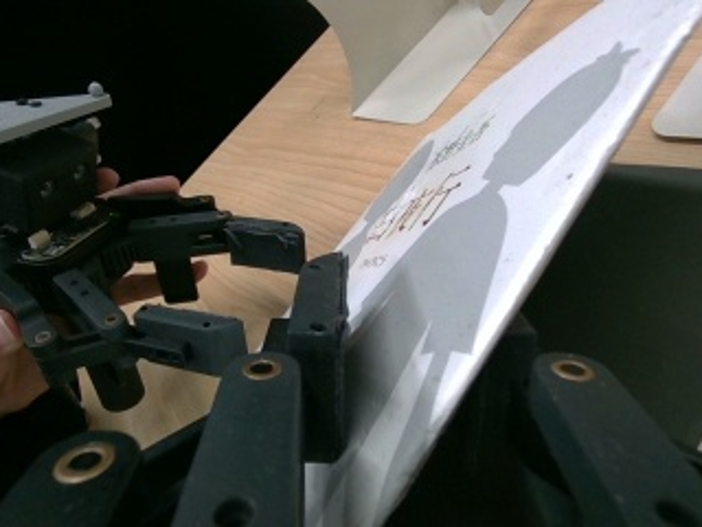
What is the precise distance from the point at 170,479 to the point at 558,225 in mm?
66

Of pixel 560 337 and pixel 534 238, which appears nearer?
pixel 534 238

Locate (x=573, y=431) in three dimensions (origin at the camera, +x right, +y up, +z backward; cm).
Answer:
(2.7, -2.0, -5.7)

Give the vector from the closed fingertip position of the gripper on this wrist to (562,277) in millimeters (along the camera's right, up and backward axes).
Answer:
(69, 1, -63)

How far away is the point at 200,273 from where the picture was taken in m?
0.26

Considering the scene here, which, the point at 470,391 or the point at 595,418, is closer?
the point at 595,418

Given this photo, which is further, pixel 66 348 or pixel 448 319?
pixel 66 348

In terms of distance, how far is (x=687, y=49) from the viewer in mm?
209

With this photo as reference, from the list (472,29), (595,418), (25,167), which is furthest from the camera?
(472,29)

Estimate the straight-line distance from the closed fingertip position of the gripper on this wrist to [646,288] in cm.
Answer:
9.7

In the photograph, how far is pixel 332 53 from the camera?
0.51 metres

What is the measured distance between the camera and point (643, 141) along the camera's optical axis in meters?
0.19

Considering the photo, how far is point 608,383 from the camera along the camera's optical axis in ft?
0.22

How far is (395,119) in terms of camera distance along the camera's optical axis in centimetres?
32.9

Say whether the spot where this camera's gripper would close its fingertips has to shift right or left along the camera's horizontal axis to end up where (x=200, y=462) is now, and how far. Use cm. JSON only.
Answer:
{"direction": "left", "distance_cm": 2.5}

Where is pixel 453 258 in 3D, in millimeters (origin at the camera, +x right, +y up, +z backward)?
(20, 1, -93)

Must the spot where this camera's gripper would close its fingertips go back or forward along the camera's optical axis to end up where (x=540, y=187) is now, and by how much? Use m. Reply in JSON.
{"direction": "back", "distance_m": 0.033}

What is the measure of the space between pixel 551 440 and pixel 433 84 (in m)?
0.31

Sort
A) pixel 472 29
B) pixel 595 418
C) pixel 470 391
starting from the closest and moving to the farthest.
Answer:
pixel 595 418, pixel 470 391, pixel 472 29

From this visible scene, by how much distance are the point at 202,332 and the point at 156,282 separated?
4.66 inches

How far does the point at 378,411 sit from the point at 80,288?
0.15 metres

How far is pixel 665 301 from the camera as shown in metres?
0.15

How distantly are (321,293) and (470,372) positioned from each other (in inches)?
1.32

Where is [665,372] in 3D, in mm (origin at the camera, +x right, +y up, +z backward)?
(91, -32, -137)

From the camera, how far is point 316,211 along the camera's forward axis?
320 mm

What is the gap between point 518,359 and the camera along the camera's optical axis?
0.08 m
